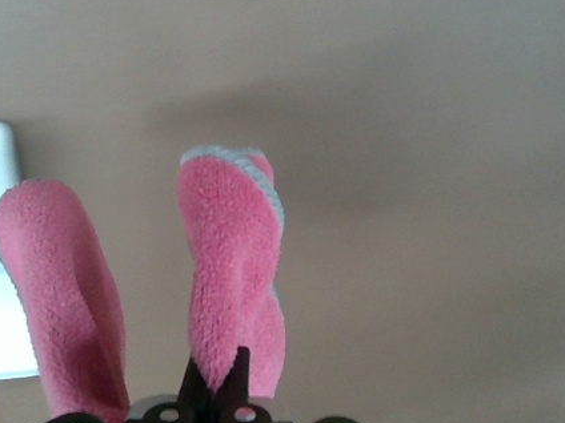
(1) Is it the point at (127, 417) or the point at (181, 302) that's closer to the camera? Use a full sentence.
Solution: Between the point at (127, 417) and the point at (181, 302), the lens is nearest to the point at (127, 417).
(2) What is the depth value of the point at (420, 283) (mm)? Use a full sentence.
Solution: The z-distance from the camera to the point at (420, 283) is 542 millimeters.
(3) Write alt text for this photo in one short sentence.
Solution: Fuzzy pink fabric with a pale grey edge rises in front of a plain beige surface.
(4) The point at (293, 383) — depth (mm)? Use a full sentence.
Solution: In this image, the depth of the point at (293, 383) is roughly 555 millimeters.
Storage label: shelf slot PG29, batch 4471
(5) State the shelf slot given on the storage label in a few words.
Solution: Shelf slot PG29
(6) Which is the more distant of the point at (176, 148) and the spot near (229, 261)? Use a full sentence.
Solution: Of the point at (176, 148) and the spot near (229, 261), the more remote from the camera is the point at (176, 148).
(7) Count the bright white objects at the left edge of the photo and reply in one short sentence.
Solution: There is one bright white object at the left edge.
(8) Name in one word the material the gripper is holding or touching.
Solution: Fabric
